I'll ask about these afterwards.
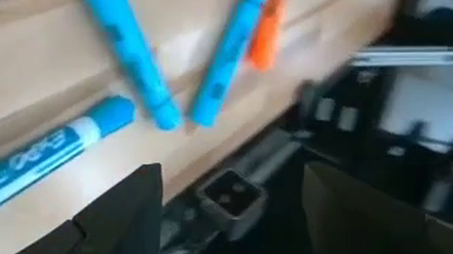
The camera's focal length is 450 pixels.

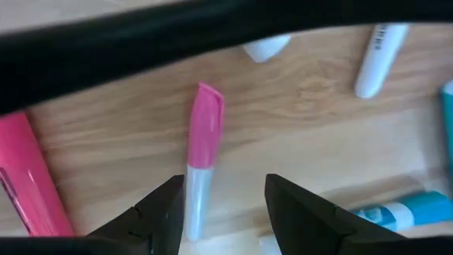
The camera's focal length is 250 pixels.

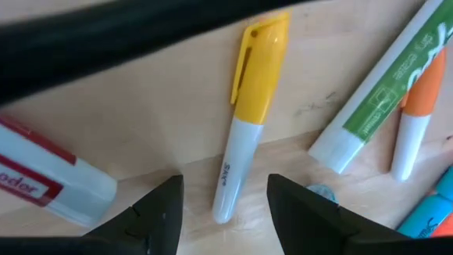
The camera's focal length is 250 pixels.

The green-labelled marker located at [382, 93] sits 7.6 cm from the gripper's fingertips.
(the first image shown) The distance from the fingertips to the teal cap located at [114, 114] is 14.9 cm.
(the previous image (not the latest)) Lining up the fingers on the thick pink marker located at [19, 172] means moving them 8.6 cm to the left and 0.9 cm up.
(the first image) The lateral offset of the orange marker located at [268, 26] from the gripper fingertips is 4.5 cm to the right.
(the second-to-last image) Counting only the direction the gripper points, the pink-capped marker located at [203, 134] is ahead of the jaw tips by 1.3 cm.
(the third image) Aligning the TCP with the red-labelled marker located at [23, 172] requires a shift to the left.
